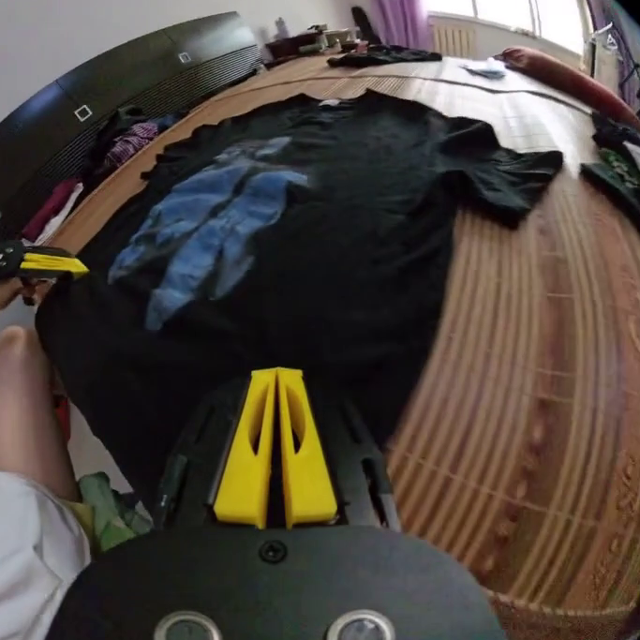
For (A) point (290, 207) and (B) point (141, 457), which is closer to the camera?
(B) point (141, 457)

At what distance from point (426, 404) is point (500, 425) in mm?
68

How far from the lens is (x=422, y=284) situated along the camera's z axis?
0.862 feet

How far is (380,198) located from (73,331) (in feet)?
1.807

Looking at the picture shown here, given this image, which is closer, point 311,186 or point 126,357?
point 126,357

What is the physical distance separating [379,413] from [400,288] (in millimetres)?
128

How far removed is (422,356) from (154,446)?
279 mm

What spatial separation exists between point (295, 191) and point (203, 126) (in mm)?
672

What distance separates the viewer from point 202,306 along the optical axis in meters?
0.307

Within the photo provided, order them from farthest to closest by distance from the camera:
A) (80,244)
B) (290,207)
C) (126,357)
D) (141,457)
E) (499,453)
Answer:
(80,244), (290,207), (126,357), (141,457), (499,453)

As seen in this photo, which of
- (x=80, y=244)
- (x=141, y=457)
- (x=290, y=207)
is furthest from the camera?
(x=80, y=244)

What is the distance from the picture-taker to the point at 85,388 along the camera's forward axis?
27.2 centimetres

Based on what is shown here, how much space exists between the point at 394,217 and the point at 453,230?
77 mm

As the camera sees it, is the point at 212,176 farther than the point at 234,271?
Yes

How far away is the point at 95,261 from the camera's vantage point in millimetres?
429

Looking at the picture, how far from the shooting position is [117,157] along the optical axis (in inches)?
31.78

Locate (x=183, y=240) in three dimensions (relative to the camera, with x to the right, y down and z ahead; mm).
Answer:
(-220, -136, 385)

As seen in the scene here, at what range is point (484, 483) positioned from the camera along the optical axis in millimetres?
159

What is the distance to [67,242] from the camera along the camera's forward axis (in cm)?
55.2

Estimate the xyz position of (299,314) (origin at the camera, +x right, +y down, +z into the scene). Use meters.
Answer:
(-0.021, -0.006, 0.274)

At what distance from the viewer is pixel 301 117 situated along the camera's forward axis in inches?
22.96

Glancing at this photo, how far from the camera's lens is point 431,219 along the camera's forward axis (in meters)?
0.305

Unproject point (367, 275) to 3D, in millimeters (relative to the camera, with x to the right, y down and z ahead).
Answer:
(52, -49, 285)
